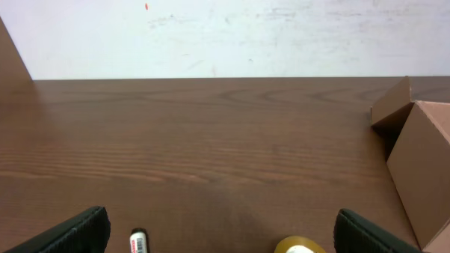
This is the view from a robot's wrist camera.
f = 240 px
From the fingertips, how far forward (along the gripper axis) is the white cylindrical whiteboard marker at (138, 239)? ~10.7 cm
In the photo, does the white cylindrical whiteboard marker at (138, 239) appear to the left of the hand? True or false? True
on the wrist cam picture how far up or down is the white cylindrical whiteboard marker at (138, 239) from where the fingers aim Down 13.5 cm
